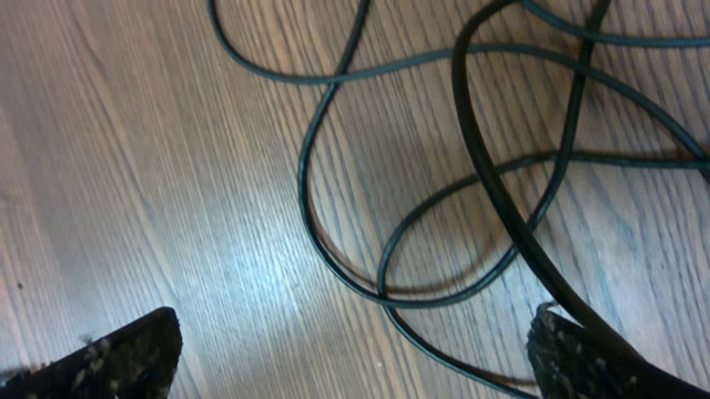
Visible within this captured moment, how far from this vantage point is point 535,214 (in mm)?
178

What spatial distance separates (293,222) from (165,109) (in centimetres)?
12.1

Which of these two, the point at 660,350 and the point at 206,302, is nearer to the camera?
the point at 660,350

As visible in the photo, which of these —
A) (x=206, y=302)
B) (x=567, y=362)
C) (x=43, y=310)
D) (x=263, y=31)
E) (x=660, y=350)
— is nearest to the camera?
(x=567, y=362)

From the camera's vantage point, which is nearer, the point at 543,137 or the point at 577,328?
the point at 577,328

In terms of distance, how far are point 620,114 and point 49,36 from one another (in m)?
0.381

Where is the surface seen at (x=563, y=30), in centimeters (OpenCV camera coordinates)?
(9.5, -7.8, 16.4)

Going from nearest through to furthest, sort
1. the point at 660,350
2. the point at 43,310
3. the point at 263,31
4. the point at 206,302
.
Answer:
the point at 660,350 < the point at 263,31 < the point at 206,302 < the point at 43,310

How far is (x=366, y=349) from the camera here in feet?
0.720

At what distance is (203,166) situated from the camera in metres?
0.241

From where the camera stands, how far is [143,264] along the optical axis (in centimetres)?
27.0

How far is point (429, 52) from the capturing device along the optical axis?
0.608ft

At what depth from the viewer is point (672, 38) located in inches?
6.00

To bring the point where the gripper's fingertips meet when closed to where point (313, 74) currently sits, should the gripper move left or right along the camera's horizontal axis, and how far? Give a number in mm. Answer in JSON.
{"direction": "left", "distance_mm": 24}

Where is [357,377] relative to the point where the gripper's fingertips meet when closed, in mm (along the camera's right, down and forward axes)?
(2, 76, 128)

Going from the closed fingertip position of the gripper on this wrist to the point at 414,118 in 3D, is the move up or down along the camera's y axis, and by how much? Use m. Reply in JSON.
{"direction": "up", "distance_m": 0.078}

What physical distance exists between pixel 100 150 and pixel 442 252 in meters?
0.260

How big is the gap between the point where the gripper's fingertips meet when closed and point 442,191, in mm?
114

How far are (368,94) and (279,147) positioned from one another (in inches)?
2.52

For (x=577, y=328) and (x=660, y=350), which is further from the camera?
(x=660, y=350)

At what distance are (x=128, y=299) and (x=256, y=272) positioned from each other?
4.92 inches

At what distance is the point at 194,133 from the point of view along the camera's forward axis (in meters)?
0.240

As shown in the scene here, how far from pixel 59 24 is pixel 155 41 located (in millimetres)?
94

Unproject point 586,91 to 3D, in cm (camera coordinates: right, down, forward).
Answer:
(10.7, -5.1, 16.6)

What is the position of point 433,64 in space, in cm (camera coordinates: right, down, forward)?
(4.0, -7.1, 18.7)

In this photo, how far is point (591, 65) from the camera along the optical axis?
164mm

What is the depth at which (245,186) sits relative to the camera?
0.762 ft
